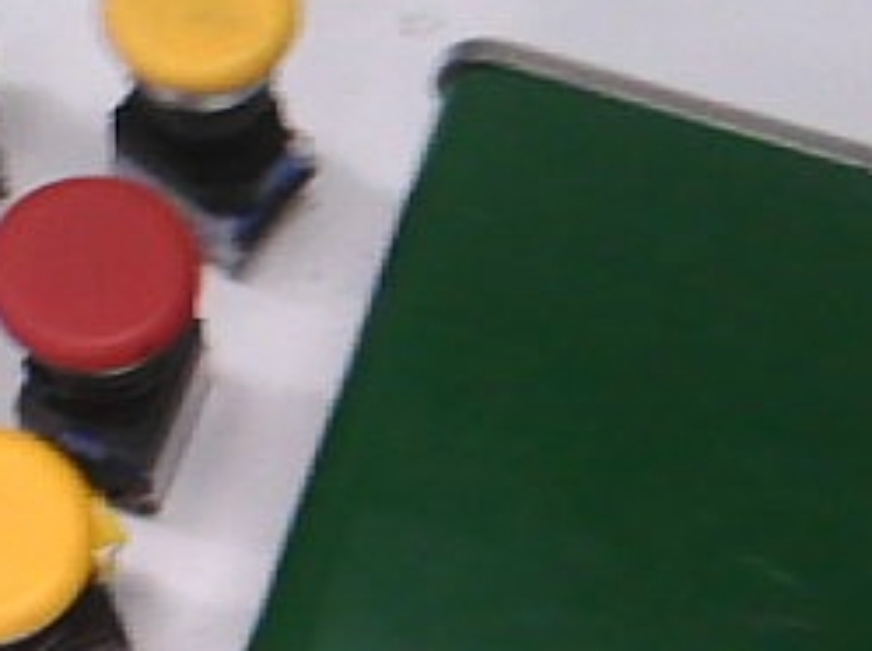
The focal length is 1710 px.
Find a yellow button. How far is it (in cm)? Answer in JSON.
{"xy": [201, 1], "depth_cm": 31.9}
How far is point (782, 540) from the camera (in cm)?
28.7
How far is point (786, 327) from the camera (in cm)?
30.0
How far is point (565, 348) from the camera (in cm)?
29.9
